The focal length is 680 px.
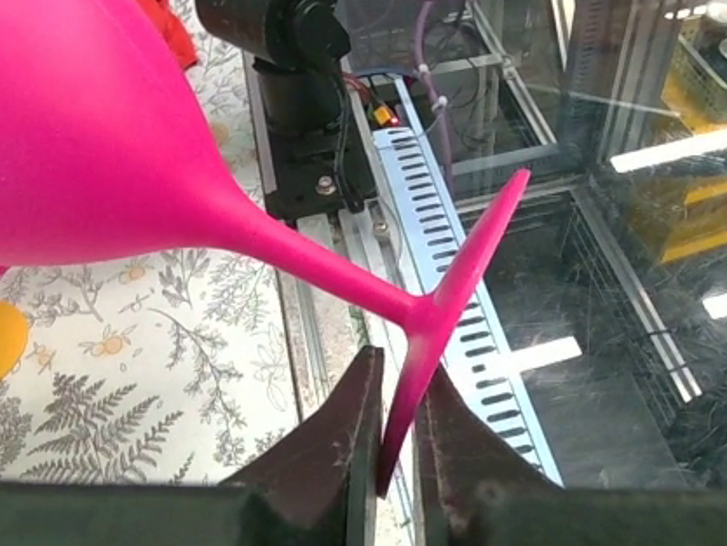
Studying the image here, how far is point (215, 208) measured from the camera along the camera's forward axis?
140 millimetres

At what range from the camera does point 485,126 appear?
53.2 cm

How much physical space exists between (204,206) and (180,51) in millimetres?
535

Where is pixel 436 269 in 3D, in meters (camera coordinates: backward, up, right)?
(-0.449, 0.002, 0.049)

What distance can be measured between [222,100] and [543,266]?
12.34 inches

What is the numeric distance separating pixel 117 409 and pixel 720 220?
1.345ft

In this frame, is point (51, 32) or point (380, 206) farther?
point (380, 206)

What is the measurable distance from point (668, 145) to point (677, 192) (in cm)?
5.0

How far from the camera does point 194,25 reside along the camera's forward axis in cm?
66.6

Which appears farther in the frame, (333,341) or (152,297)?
(152,297)

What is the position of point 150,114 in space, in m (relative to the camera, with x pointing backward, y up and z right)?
(-0.130, 0.030, -0.040)

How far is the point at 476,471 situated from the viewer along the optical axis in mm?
81

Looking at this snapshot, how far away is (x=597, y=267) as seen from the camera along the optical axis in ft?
1.43

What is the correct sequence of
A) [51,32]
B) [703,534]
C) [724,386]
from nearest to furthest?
[703,534]
[51,32]
[724,386]

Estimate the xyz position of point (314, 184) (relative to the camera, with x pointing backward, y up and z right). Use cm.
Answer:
(-49.4, 6.4, -3.5)

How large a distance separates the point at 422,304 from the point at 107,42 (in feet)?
0.25

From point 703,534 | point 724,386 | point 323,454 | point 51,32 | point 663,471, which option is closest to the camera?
point 703,534

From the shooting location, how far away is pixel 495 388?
39.1 centimetres

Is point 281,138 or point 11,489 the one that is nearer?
point 11,489

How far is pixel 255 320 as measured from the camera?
0.44 metres

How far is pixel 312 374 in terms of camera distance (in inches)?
16.15

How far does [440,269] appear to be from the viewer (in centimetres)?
45.1

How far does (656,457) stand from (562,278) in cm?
12.8
